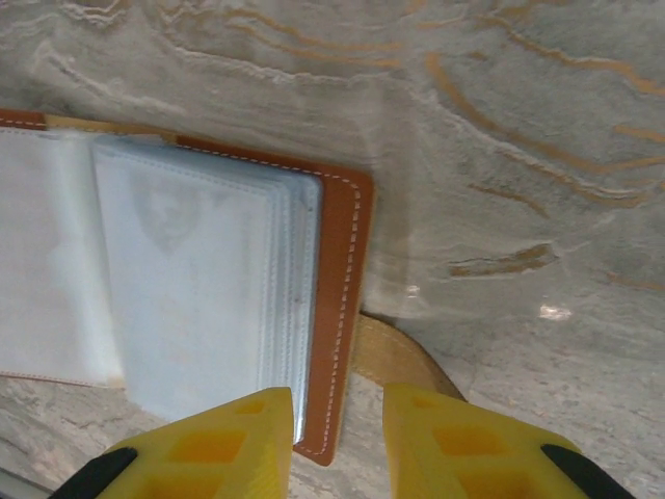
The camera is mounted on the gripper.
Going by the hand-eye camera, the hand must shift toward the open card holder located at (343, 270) up.
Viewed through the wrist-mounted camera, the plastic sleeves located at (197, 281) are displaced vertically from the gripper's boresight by 14 mm up.
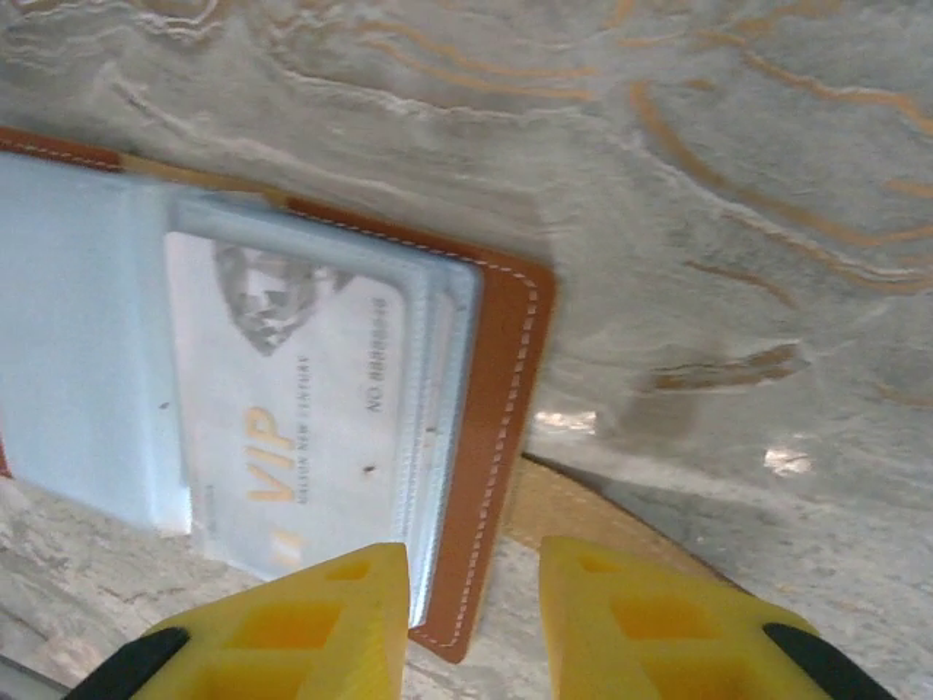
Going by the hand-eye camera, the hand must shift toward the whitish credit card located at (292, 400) up.
